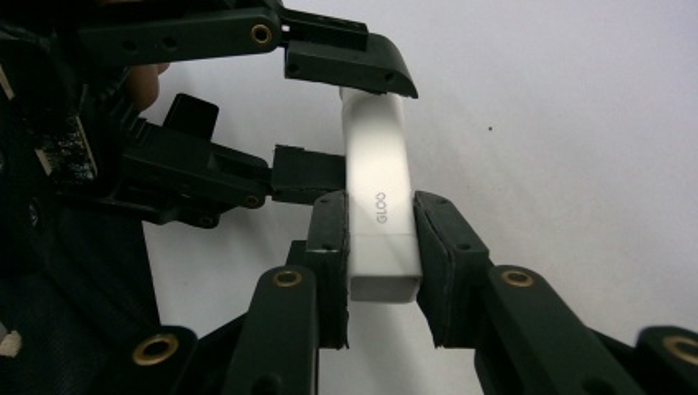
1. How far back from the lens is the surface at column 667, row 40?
21.6 centimeters
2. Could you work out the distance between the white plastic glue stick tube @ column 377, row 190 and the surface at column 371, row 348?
10.1 centimeters
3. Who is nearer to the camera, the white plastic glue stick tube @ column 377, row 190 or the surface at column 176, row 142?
The white plastic glue stick tube @ column 377, row 190
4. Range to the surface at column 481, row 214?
18.1 centimeters
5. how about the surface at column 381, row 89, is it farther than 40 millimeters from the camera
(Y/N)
Y
